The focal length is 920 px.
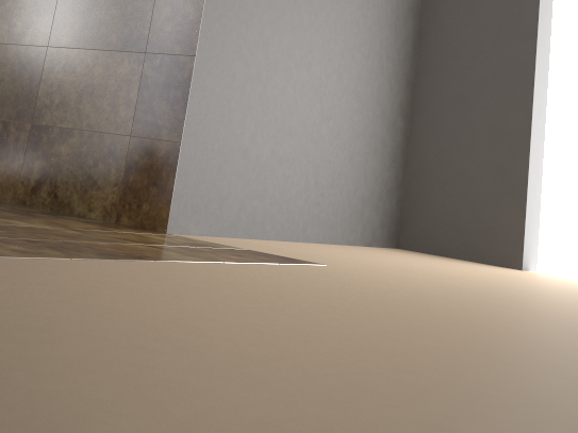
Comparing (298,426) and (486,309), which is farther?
(486,309)

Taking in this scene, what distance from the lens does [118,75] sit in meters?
4.01

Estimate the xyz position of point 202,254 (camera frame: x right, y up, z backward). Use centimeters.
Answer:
(-27, -11, -306)

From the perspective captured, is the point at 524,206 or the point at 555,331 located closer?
the point at 555,331

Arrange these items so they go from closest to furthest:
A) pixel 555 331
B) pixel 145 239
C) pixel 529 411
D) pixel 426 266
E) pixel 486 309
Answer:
pixel 529 411 → pixel 555 331 → pixel 486 309 → pixel 145 239 → pixel 426 266

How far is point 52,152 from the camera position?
417 cm

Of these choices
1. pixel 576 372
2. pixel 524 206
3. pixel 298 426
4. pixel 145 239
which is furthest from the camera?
pixel 524 206

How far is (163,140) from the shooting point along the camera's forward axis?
152 inches

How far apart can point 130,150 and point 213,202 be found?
423 millimetres

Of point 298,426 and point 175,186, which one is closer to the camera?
point 298,426

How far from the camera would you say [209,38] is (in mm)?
3879

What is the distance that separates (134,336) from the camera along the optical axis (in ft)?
4.66

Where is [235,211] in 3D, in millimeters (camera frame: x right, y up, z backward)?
(-235, 26, -4251)

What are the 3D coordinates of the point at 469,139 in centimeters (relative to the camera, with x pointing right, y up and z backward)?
(108, 45, -566)

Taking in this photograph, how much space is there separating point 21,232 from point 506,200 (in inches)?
134

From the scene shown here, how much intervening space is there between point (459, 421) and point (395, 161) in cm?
454

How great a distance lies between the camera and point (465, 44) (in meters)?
5.68

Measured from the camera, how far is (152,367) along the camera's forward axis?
4.03 feet

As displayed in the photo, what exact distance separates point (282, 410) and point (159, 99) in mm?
2909

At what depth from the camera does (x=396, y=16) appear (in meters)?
5.50

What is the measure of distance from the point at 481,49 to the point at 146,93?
8.24ft

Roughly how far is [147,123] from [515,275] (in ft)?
6.84

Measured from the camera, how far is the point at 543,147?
572 centimetres
